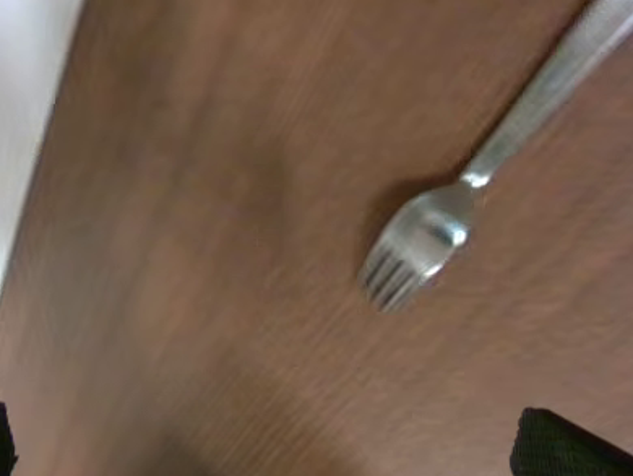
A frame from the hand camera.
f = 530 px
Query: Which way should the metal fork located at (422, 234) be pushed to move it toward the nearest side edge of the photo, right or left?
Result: Right
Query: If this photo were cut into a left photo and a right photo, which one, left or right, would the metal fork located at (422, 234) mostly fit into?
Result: Right
